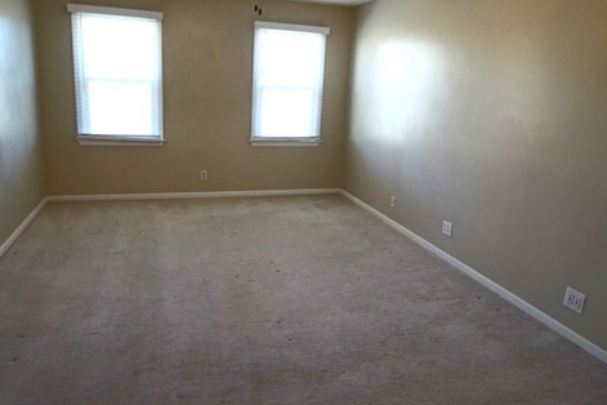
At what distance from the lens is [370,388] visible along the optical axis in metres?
2.21

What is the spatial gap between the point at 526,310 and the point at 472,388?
3.51 ft

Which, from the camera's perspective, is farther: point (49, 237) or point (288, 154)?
point (288, 154)

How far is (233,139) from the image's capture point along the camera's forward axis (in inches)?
211

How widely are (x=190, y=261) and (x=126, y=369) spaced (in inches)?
53.8

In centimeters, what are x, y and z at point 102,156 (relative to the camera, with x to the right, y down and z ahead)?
(-229, -52, 496)

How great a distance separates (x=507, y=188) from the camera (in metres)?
3.19

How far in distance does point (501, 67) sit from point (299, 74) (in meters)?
2.72

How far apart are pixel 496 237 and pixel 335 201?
2507 millimetres

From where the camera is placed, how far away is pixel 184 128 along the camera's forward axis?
5145mm

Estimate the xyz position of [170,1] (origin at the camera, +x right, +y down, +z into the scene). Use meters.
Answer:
(-1.46, -2.20, 4.71)

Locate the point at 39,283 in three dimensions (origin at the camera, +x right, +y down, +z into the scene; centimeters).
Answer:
(-185, 56, 308)

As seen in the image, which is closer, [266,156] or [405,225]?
[405,225]

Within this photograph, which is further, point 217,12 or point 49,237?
point 217,12

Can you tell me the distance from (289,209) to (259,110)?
50.8 inches

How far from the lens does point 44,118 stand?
466cm

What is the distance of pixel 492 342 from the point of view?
267 cm

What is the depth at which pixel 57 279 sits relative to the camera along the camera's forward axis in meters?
3.15

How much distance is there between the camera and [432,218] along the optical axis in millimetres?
4059

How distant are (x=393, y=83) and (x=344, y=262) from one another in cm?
203

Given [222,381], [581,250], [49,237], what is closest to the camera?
[222,381]

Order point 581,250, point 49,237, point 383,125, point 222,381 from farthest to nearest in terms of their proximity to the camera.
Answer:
point 383,125, point 49,237, point 581,250, point 222,381

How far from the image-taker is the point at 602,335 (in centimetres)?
257
